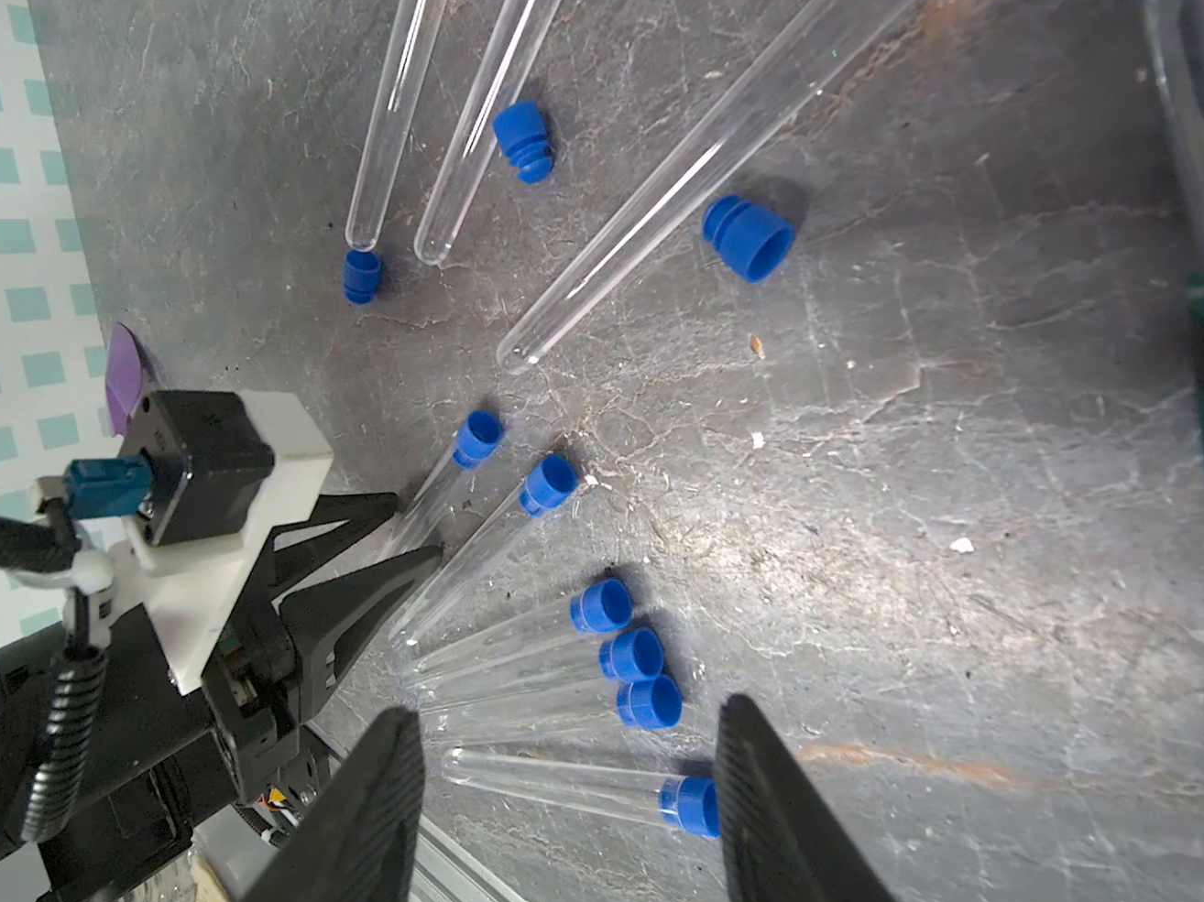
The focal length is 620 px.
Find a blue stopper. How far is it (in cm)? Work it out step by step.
Pixel: (749, 233)
Edge pixels: (711, 207), (781, 263)
Size in pixels = √((781 - 711)² + (263 - 207)²) = 90 px
Actual size ≈ 2.3 cm
Distance from the camera = focal length × actual size / size in pixels = 620 × 2.3 / 90 = 15.8 cm
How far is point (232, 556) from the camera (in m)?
0.186
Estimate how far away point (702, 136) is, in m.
0.166
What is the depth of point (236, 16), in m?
0.307
